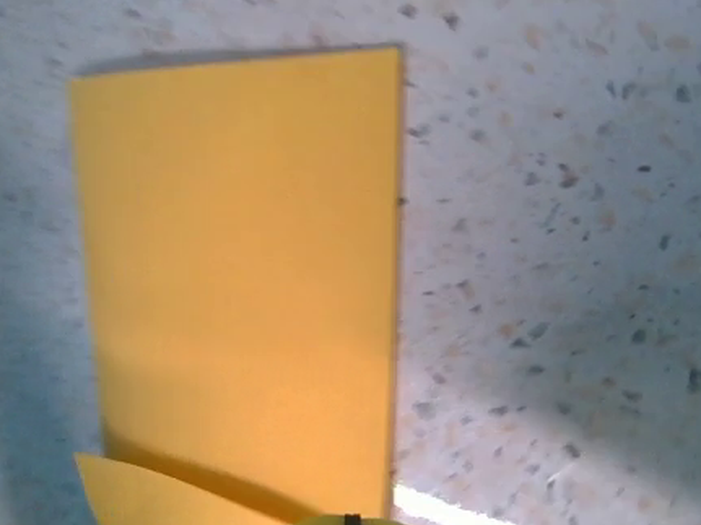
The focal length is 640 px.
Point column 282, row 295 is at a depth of 13.6 cm.
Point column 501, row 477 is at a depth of 11.2 cm.
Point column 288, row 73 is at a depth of 12.7 cm.
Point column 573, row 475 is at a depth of 10.5 cm.
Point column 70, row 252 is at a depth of 17.9 cm.
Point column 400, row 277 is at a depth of 11.9 cm.
